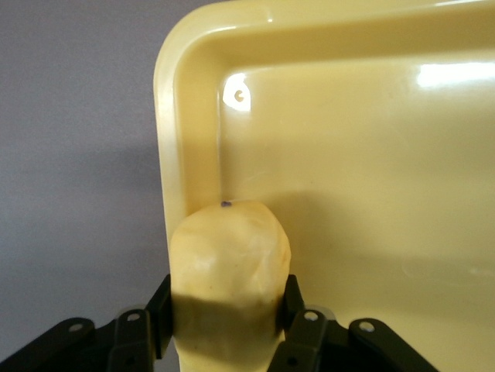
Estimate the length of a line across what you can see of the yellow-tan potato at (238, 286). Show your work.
Real size ≈ 5.3 cm
Edge pixels: (171, 286), (285, 286)
Size in pixels = 285 - 171 = 114 px
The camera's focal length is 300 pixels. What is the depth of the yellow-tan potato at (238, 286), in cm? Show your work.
Depth = focal length × real size / size in pixels = 300 × 5.3 / 114 = 13.9 cm
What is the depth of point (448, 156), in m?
0.16
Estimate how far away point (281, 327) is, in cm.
13.9
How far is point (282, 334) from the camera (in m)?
0.14
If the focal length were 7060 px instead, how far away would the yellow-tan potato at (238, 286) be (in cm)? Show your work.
Depth = focal length × real size / size in pixels = 7060 × 5.3 / 114 = 328.2 cm
